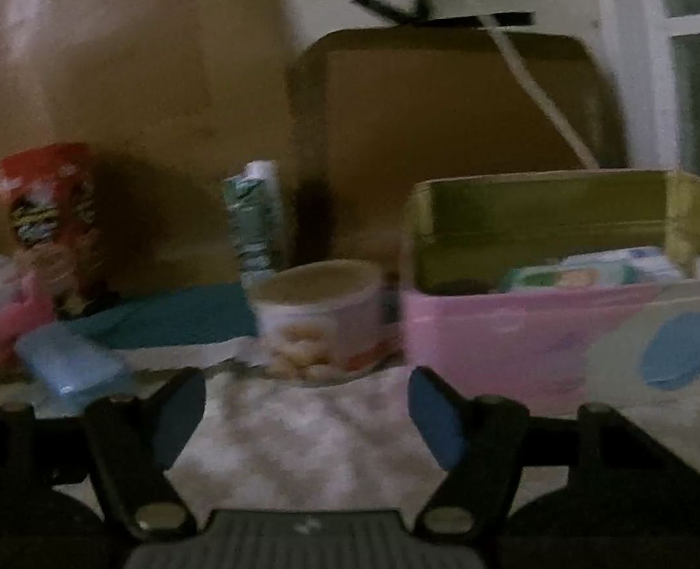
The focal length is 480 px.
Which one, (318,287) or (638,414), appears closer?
(638,414)

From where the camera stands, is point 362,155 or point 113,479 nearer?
point 113,479

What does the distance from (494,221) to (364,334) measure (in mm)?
258

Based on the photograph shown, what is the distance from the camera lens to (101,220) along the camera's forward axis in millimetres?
526

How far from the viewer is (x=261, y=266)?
1.600 feet

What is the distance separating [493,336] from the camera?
213 mm

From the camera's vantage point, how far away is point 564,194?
45.9 centimetres

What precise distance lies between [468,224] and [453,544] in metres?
0.45

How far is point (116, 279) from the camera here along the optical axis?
54.7 centimetres

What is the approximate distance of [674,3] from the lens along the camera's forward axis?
0.39 metres

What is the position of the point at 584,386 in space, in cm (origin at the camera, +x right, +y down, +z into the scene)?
(11.5, 5.0, 21.4)

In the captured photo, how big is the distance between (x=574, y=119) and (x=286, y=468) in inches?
18.11

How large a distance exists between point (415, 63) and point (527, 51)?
12.7cm

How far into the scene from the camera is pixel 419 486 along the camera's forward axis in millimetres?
193

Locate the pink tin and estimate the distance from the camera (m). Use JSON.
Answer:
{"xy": [612, 345], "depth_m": 0.204}

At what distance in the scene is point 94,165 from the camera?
0.50 metres

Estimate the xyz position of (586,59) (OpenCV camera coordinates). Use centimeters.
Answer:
(27.4, -24.8, 46.1)

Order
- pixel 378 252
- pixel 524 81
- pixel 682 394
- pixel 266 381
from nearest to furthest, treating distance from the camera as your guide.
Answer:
pixel 682 394 < pixel 266 381 < pixel 524 81 < pixel 378 252
